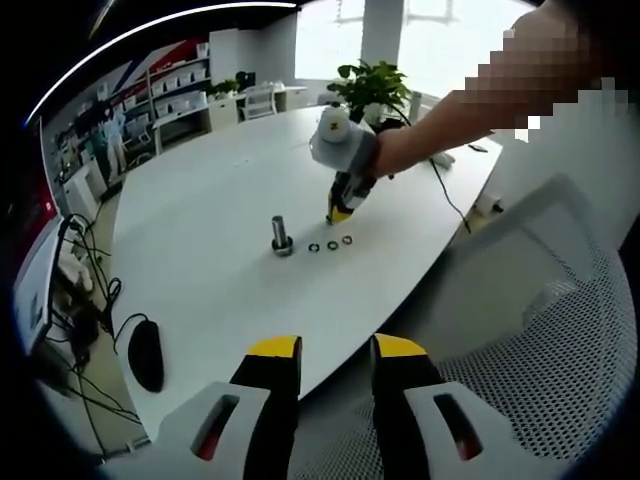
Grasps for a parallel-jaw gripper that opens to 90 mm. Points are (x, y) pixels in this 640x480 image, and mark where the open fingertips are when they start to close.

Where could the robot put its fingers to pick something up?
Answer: [[269, 241], [291, 227]]

